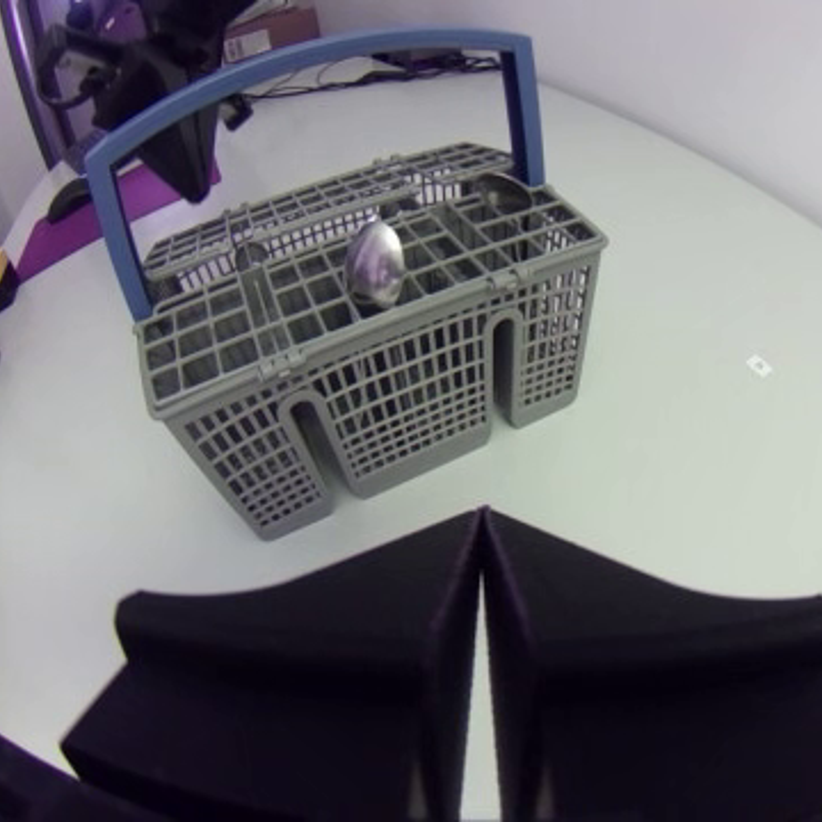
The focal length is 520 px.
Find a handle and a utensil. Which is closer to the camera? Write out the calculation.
Handle: pixel (110, 218), depth ~ 17.5 cm
Utensil: pixel (375, 250), depth ~ 22.6 cm
Compare the depths: 17.5 < 22.6
Closer to the camera: handle
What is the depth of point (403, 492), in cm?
28.5
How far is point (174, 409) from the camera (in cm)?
18.1
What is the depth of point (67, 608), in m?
0.221
